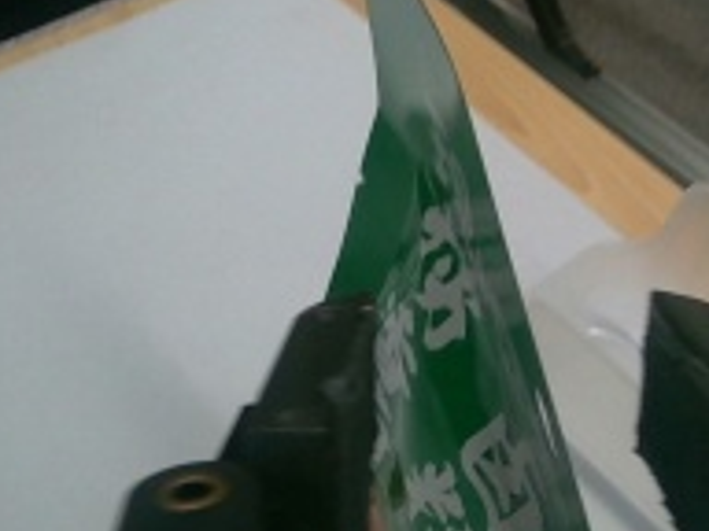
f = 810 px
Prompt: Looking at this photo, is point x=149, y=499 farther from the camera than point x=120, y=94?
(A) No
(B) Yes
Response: A

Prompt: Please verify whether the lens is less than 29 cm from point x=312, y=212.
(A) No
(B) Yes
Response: A

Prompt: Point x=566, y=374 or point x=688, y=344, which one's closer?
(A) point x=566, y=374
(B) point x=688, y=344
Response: B

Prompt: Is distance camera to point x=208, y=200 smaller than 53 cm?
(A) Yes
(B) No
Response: A

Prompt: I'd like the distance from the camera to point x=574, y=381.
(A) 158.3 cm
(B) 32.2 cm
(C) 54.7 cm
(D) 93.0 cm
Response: B

